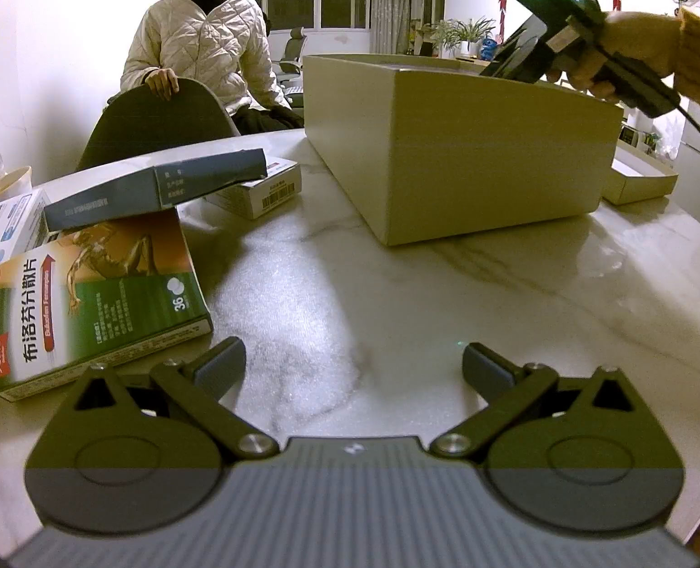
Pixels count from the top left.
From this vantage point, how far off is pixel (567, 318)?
Roughly 17.3 centimeters.
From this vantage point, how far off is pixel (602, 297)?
Roughly 18.6 centimeters.
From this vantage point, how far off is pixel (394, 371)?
Roughly 15.1 centimeters.
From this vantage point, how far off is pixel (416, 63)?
Roughly 39.1 centimeters.
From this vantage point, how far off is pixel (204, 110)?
Roughly 66.7 centimeters.
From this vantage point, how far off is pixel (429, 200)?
Roughly 20.4 centimeters.
